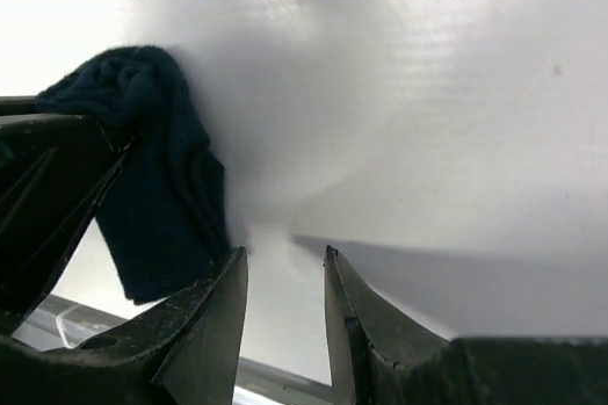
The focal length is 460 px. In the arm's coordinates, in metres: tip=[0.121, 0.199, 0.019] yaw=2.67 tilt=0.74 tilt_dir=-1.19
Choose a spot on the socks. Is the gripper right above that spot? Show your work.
Socks: at (158, 192)
Going straight down, the gripper lands at: (308, 245)
Gap right in the picture ≈ -0.053 m
Gap up in the picture ≈ 0.014 m
Picture right, in the arm's axes = (cos(yaw), sin(yaw)) = (cos(2.67), sin(2.67)) = (-0.891, 0.454)
Picture up, in the arm's axes = (-sin(yaw), cos(yaw)) = (-0.454, -0.891)
Move = gap right × picture right + gap up × picture up = -0.053 × (-0.891, 0.454) + 0.014 × (-0.454, -0.891) = (0.041, -0.037) m
New position = tip + move = (0.121, 0.199) + (0.041, -0.037) = (0.162, 0.162) m
Distance to move = √(0.041² + (-0.037)²) = 0.055 m
Lined up (within 0.02 m)? 0.055 ≥ 0.02, so no
